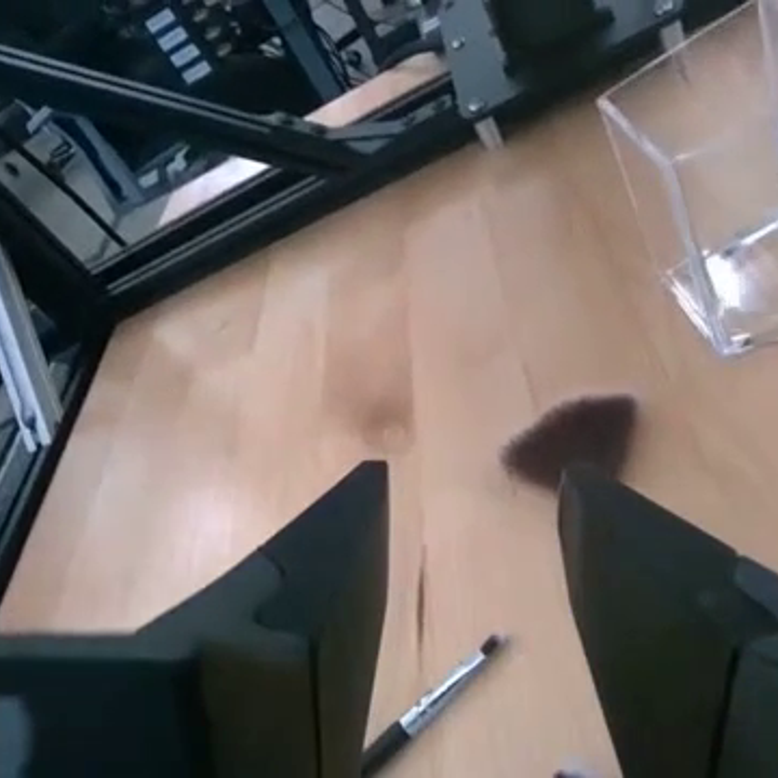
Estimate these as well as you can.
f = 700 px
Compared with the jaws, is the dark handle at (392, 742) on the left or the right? left
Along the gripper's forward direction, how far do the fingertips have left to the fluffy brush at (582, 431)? 12.8 centimetres
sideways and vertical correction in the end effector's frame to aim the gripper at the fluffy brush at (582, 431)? right by 4.8 centimetres, down by 4.3 centimetres
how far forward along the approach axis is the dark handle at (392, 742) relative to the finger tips 5.6 centimetres
